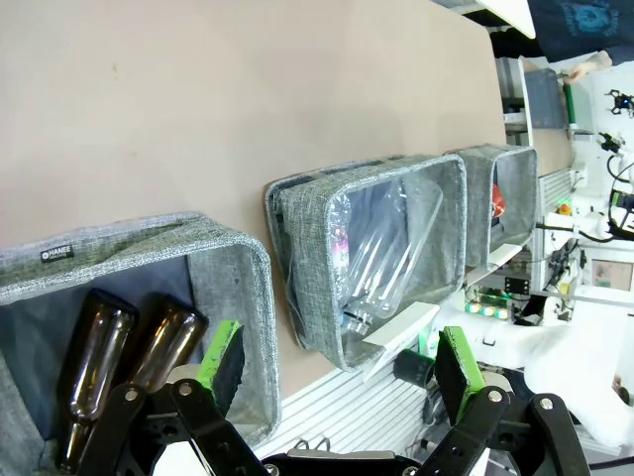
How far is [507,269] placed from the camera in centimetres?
191.2

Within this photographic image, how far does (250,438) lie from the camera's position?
0.325 meters

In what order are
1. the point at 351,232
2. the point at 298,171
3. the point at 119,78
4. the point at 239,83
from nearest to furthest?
the point at 119,78
the point at 239,83
the point at 298,171
the point at 351,232

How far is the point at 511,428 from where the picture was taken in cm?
8.5

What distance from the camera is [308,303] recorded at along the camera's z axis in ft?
1.302

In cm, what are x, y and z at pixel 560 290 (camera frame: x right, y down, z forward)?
(153.7, 29.5, 189.6)

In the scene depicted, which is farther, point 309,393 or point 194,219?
point 309,393

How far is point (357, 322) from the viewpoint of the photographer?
505 mm

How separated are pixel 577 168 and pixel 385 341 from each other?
2.537 metres

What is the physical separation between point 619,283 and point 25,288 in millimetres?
3032

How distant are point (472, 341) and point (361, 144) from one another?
0.607 meters

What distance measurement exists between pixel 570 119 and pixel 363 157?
1.796 meters

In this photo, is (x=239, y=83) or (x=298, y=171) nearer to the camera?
(x=239, y=83)

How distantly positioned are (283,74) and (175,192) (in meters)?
0.196

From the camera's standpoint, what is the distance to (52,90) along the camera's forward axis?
24.8cm

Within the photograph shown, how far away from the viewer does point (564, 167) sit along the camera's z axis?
197.1 centimetres

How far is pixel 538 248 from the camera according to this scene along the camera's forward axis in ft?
5.377

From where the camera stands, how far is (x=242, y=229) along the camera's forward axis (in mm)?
396

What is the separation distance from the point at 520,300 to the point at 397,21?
179.7 centimetres

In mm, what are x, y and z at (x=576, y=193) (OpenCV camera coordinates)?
(1936, -369, 2178)

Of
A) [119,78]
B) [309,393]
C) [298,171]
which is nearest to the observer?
[119,78]

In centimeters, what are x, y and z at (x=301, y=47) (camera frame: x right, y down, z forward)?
(-2.0, -25.3, 41.7)

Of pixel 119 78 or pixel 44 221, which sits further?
pixel 119 78
